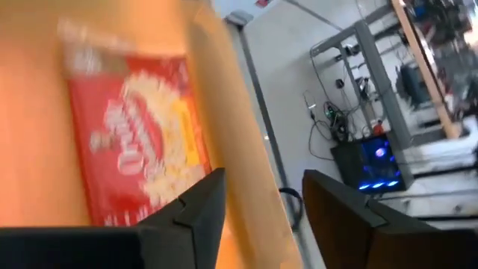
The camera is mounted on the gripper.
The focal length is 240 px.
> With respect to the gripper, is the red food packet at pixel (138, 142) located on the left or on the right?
Left, as far as I can tell.
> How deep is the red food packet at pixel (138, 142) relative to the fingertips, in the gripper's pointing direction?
7.3 cm or so.
